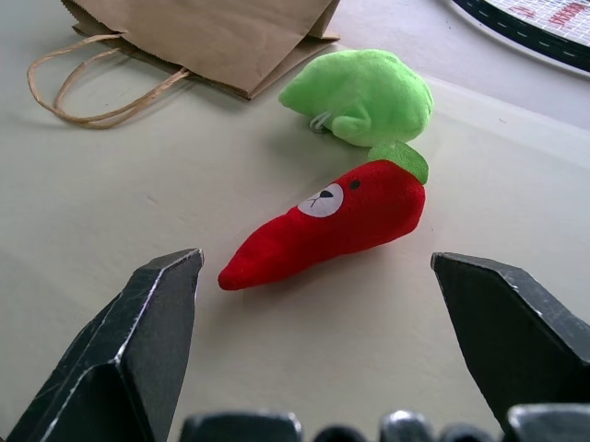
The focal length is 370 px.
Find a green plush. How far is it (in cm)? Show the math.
Pixel: (361, 94)
Edge pixels: (313, 60), (414, 137)
Span in pixels = √((414 − 313)² + (137 − 60)²) = 127 px
Physical span ≈ 7.9 cm
Depth = focal length × physical span ÷ span in pixels = 370 × 7.9 ÷ 127 = 23.0 cm
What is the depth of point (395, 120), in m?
0.216
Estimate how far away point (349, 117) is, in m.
0.221
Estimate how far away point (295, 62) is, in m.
0.287
